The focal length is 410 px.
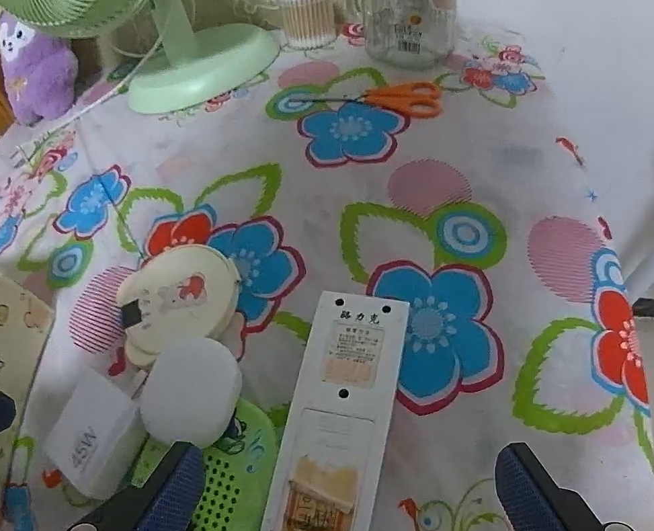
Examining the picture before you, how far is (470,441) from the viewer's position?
0.553 ft

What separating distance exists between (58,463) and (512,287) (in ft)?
0.858

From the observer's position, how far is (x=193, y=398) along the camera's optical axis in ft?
0.571

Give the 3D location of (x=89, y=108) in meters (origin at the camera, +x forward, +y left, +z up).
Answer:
(0.429, 0.292, 0.207)

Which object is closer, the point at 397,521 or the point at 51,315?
the point at 397,521

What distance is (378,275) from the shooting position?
22.7cm

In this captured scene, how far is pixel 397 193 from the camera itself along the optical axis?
0.857ft

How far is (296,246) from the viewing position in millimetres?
247

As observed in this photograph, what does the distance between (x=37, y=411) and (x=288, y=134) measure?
26.8 cm

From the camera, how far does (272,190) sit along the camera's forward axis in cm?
27.8

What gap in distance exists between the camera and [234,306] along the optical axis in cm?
22.5

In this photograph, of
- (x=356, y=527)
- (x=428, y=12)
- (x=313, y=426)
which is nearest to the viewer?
(x=356, y=527)

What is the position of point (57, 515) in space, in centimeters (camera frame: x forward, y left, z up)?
(16.7, 15.9, -13.3)

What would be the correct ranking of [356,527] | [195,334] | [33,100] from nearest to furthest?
[356,527]
[195,334]
[33,100]

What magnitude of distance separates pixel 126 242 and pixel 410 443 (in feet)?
0.760

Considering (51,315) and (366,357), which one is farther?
(51,315)

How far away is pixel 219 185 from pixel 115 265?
0.303ft

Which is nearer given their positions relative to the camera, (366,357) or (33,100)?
(366,357)

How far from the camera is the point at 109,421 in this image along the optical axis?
17.2cm

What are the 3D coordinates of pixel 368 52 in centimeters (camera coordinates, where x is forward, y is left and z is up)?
(37.3, -3.7, 21.5)

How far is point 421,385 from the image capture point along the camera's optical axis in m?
0.188

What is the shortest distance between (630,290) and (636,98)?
32.4 centimetres

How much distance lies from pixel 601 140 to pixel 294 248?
1.796ft
